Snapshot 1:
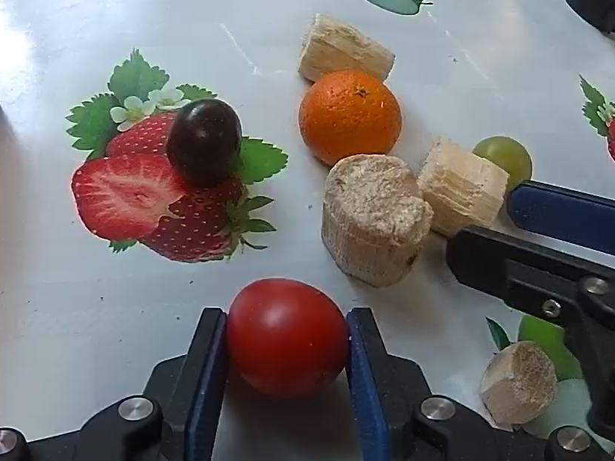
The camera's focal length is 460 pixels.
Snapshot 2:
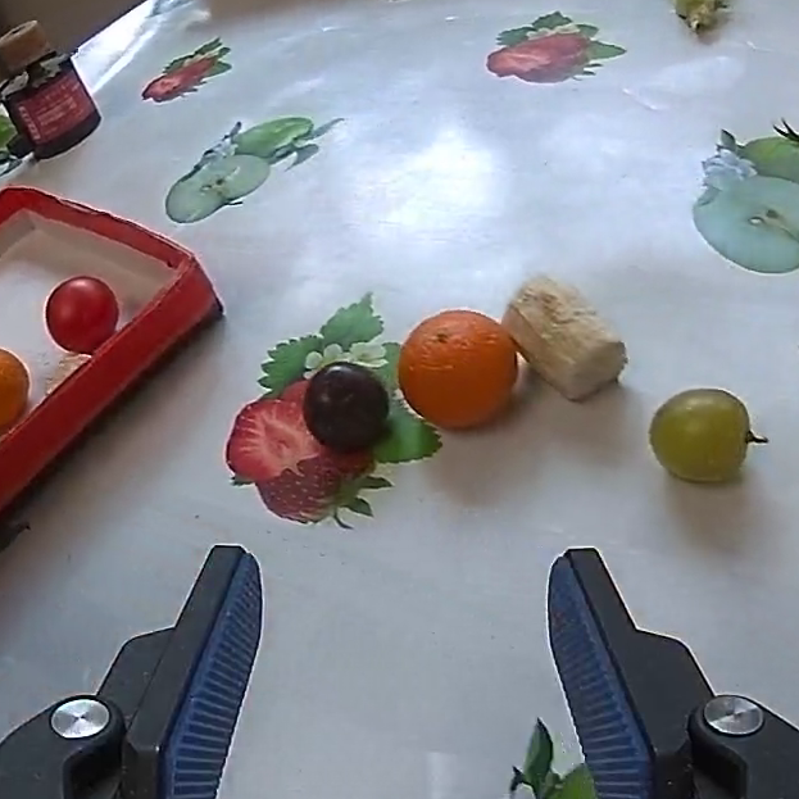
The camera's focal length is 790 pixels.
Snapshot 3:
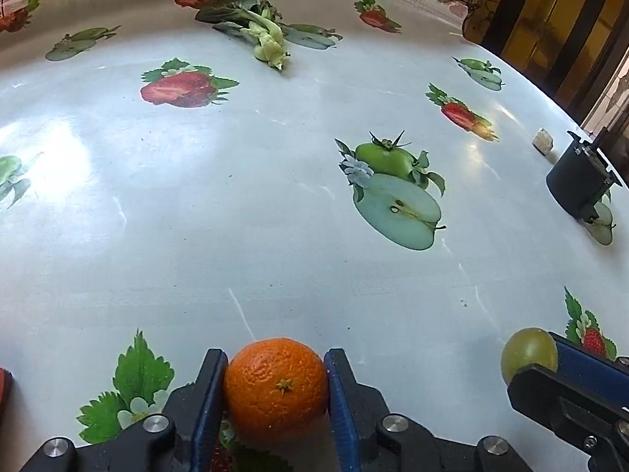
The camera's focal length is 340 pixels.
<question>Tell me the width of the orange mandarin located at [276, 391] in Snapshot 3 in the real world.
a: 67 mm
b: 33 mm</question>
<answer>b: 33 mm</answer>
